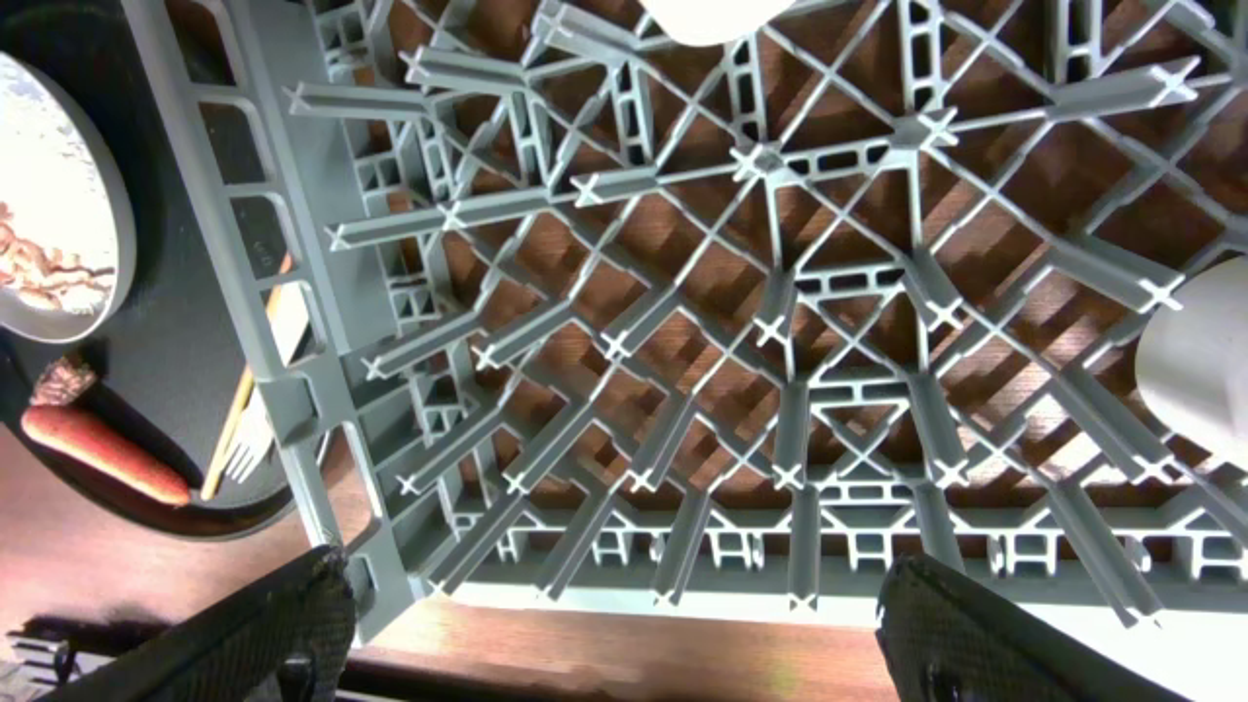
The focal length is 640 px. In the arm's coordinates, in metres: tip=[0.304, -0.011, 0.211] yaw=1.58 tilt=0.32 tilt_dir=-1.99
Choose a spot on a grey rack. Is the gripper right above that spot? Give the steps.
Grey rack: at (780, 332)
Where the gripper would land: (756, 294)
Gap right in the image ≈ 0.015 m
Gap up in the image ≈ -0.001 m
Image right, in the arm's axes = (cos(yaw), sin(yaw)) = (cos(1.58), sin(1.58)) = (-0.009, 1.000)
Image up, in the arm's axes = (-sin(yaw), cos(yaw)) = (-1.000, -0.009)
Move = gap right × image right + gap up × image up = 0.015 × (-0.009, 1.000) + (-0.001) × (-1.000, -0.009) = (0.001, 0.015) m
Goal = tip + move = (0.304, -0.011) + (0.001, 0.015) = (0.305, 0.004) m
Distance to move = √(0.001² + 0.015²) = 0.015 m
Lined up (within 0.02 m)? 0.015 < 0.02, so yes
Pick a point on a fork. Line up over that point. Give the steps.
Fork: at (244, 449)
Where the gripper would land: (756, 294)
Gap right in the image ≈ -0.330 m
Gap up in the image ≈ -0.128 m
Image right, in the arm's axes = (cos(yaw), sin(yaw)) = (cos(1.58), sin(1.58)) = (-0.009, 1.000)
Image up, in the arm's axes = (-sin(yaw), cos(yaw)) = (-1.000, -0.009)
Move = gap right × image right + gap up × image up = -0.330 × (-0.009, 1.000) + (-0.128) × (-1.000, -0.009) = (0.131, -0.329) m
Goal = tip + move = (0.304, -0.011) + (0.131, -0.329) = (0.435, -0.340) m
Distance to move = √(0.131² + (-0.329)²) = 0.354 m
Lined up before moving (within 0.02 m)? 0.354 ≥ 0.02, so no
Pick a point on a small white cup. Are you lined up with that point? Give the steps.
Small white cup: at (1200, 381)
Where the gripper would land: (756, 294)
Gap right in the image ≈ 0.148 m
Gap up in the image ≈ -0.007 m
Image right, in the arm's axes = (cos(yaw), sin(yaw)) = (cos(1.58), sin(1.58)) = (-0.009, 1.000)
Image up, in the arm's axes = (-sin(yaw), cos(yaw)) = (-1.000, -0.009)
Move = gap right × image right + gap up × image up = 0.148 × (-0.009, 1.000) + (-0.007) × (-1.000, -0.009) = (0.006, 0.148) m
Goal = tip + move = (0.304, -0.011) + (0.006, 0.148) = (0.310, 0.137) m
Distance to move = √(0.006² + 0.148²) = 0.148 m
Lined up (within 0.02 m)? 0.148 ≥ 0.02, so no
